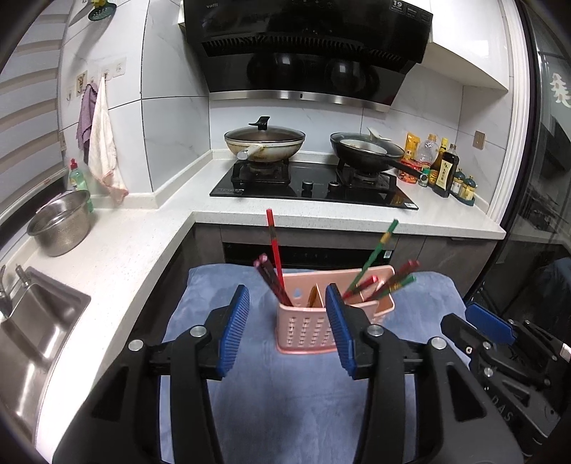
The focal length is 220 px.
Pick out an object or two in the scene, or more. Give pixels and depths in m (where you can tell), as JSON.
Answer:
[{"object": "pink perforated utensil holder", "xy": [309, 329], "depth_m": 0.295}, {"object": "sink", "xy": [32, 321]}, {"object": "steel bowl", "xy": [59, 222]}, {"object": "blue cloth", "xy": [285, 399], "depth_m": 0.272}, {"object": "green chopstick", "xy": [375, 253], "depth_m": 0.304}, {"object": "black hob", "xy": [314, 186], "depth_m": 0.809}]

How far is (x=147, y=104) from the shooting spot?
47.5 centimetres

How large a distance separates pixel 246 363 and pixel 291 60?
3.359ft

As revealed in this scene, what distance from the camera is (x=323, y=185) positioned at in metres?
0.83

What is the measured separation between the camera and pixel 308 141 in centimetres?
106.7

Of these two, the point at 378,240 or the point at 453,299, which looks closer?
the point at 453,299

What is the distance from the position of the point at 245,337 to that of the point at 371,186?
735 millimetres

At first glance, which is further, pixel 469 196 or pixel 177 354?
pixel 469 196

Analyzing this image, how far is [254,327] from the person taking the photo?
386 millimetres

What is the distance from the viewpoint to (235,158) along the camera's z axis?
1111mm

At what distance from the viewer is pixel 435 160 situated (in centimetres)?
92.4

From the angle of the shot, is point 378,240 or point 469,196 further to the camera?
point 469,196

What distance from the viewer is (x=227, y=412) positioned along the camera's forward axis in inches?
9.59

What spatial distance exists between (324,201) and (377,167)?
275mm

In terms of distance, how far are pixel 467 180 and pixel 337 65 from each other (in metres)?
0.85

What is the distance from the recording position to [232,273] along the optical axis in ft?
1.65

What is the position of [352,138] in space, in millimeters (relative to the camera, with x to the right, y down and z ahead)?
(286, -406, 864)

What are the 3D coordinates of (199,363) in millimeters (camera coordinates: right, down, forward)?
(-31, 47, 63)
